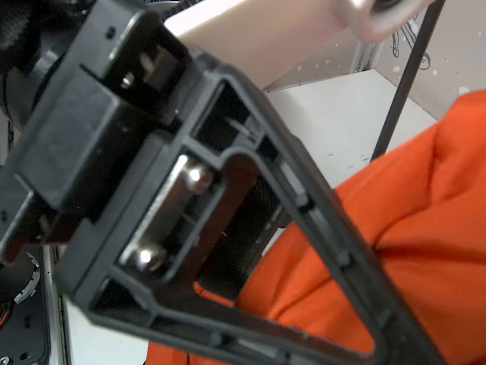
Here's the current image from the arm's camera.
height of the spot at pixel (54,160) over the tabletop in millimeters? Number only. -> 341
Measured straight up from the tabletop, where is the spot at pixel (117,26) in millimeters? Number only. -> 364
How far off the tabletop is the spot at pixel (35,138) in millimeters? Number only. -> 342
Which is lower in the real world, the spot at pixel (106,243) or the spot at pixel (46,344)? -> spot at pixel (46,344)
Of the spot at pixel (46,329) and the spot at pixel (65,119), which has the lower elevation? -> spot at pixel (46,329)
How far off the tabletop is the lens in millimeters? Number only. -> 400
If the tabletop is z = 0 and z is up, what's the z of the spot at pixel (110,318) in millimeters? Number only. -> 319
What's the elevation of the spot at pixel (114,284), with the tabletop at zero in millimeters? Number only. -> 324
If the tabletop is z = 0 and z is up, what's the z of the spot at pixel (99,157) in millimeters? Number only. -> 343
